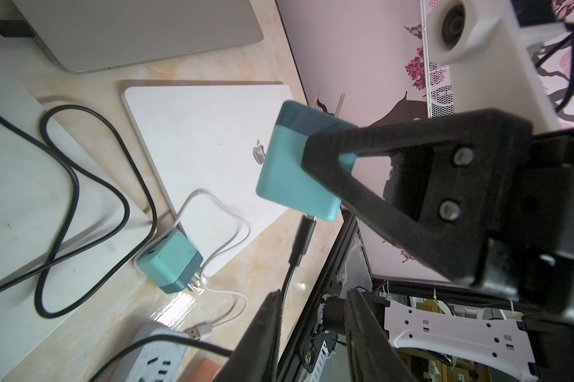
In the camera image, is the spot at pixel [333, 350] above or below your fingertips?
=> below
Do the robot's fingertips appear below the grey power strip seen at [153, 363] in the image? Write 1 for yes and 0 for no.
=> 0
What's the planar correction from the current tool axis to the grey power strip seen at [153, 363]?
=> 142 mm left, 136 mm down
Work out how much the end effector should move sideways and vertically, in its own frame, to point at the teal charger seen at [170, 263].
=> 138 mm left, 74 mm down
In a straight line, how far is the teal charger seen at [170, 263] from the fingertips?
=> 182 mm
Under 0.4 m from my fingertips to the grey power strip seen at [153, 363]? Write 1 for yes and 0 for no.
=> 1
